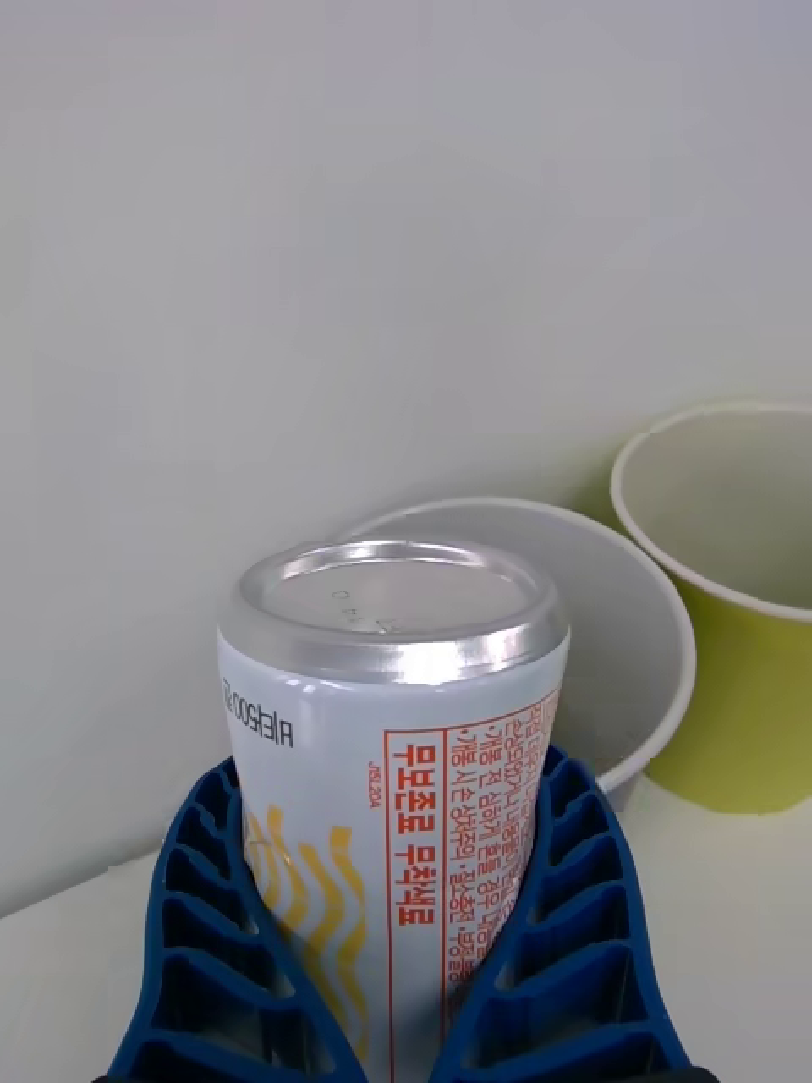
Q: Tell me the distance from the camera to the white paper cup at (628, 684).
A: 371 mm
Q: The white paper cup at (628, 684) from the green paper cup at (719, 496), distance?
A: 181 mm
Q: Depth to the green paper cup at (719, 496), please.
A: 472 mm
